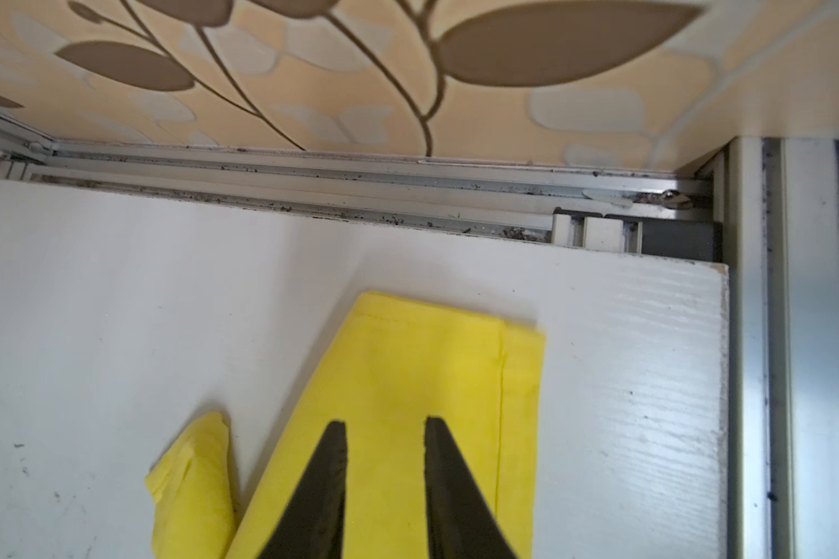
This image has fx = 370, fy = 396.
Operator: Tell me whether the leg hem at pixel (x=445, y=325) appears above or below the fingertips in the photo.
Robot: above
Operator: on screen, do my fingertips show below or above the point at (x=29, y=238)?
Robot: below
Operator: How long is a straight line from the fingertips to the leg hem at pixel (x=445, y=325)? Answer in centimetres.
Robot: 14.0
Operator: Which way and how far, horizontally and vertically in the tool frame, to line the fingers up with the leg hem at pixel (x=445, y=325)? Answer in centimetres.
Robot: right by 4.1, down by 6.2
